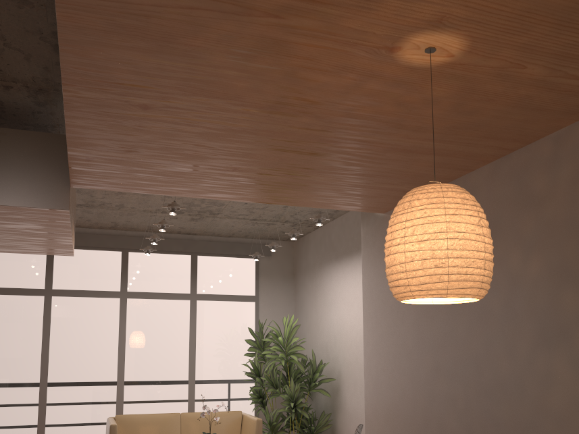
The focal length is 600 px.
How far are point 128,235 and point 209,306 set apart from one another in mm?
1606

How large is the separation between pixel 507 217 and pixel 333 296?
14.8 ft

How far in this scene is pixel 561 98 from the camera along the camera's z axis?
2961 millimetres

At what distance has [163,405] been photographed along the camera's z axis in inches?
333

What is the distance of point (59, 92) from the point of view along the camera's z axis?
432cm

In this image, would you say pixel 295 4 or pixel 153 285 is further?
pixel 153 285

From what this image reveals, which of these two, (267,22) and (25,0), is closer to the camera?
(267,22)

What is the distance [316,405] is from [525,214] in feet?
18.1

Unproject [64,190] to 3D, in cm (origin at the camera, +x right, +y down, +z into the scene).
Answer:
(-166, -19, 444)

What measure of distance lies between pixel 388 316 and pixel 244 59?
304cm

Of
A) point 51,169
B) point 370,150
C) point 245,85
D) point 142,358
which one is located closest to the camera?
point 245,85

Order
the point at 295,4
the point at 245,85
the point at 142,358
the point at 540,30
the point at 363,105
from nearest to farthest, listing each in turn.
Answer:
1. the point at 295,4
2. the point at 540,30
3. the point at 245,85
4. the point at 363,105
5. the point at 142,358

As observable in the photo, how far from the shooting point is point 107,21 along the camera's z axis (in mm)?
2314

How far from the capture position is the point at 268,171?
4080mm

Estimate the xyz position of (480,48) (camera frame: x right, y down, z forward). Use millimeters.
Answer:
(778, -682, 2506)

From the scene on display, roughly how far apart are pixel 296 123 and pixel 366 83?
566mm

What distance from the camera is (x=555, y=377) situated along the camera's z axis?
125 inches

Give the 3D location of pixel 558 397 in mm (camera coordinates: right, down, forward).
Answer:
(1457, 978, 3145)

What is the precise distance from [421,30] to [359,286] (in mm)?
5153

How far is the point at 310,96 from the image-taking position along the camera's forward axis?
116 inches

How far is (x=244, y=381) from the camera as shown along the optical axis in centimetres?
892

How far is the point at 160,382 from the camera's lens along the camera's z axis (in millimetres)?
8529

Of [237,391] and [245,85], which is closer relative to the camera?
[245,85]
